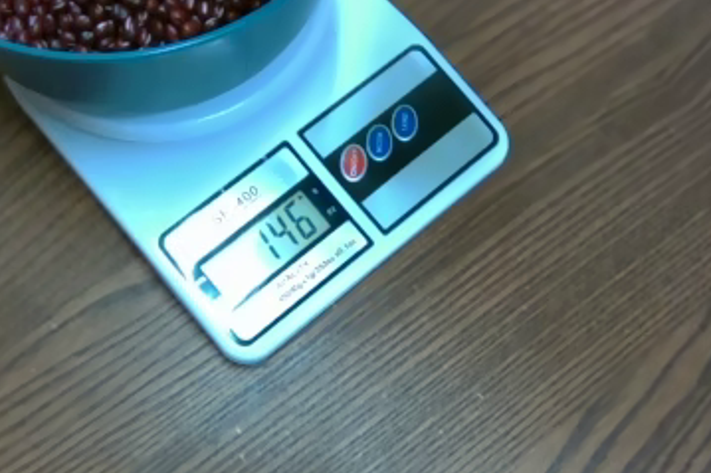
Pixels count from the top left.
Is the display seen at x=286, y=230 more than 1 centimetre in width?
yes
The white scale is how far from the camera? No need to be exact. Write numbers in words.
twenty-six centimetres
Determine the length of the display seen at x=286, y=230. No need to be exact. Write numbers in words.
five centimetres
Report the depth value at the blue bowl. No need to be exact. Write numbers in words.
twenty centimetres
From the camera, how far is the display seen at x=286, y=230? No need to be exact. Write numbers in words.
twenty-six centimetres
